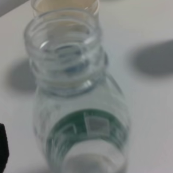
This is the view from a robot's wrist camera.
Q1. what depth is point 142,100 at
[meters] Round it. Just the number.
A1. 0.30

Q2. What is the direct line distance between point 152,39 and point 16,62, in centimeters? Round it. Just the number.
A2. 23

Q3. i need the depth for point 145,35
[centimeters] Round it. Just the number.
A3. 39

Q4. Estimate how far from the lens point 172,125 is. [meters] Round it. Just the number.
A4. 0.27

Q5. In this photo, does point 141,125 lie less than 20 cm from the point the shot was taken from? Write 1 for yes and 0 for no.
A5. 0

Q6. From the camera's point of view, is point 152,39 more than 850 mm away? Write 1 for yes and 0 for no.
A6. 0

